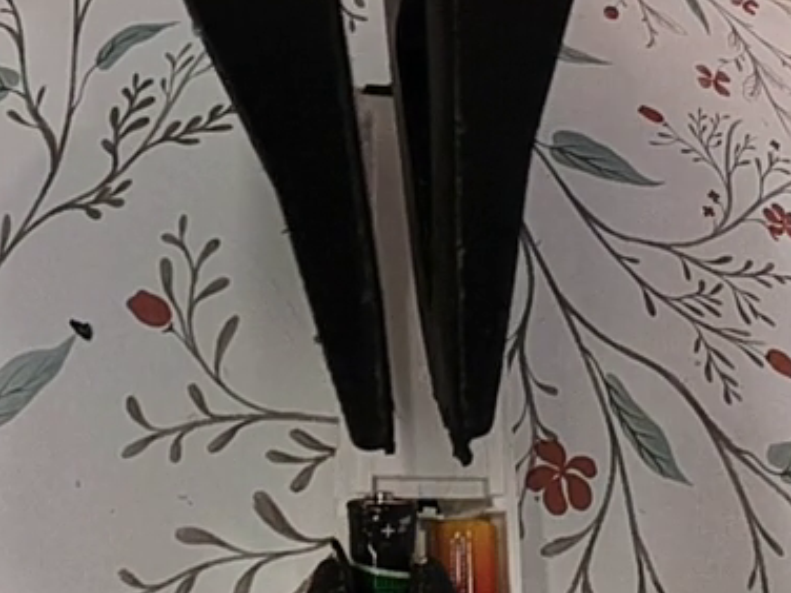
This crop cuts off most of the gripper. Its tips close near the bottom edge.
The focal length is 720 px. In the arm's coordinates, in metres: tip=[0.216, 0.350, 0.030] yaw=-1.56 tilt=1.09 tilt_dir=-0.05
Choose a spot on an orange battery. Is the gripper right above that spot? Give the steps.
Orange battery: pixel (463, 543)
Where the gripper would land: (380, 584)
Gap right in the picture ≈ 0.013 m
Gap up in the picture ≈ 0.006 m
Picture right, in the arm's axes = (cos(yaw), sin(yaw)) = (cos(-1.56), sin(-1.56)) = (0.011, -1.000)
Picture up, in the arm's axes = (-sin(yaw), cos(yaw)) = (1.000, 0.011)
Move = gap right · picture right + gap up · picture up = 0.013 · (0.011, -1.000) + 0.006 · (1.000, 0.011) = (0.006, -0.013) m
Target = tip + move = (0.216, 0.350) + (0.006, -0.013) = (0.222, 0.337) m
Length of the move = √(0.006² + (-0.013)²) = 0.014 m
Lined up (within 0.02 m)? 0.014 < 0.02, so yes
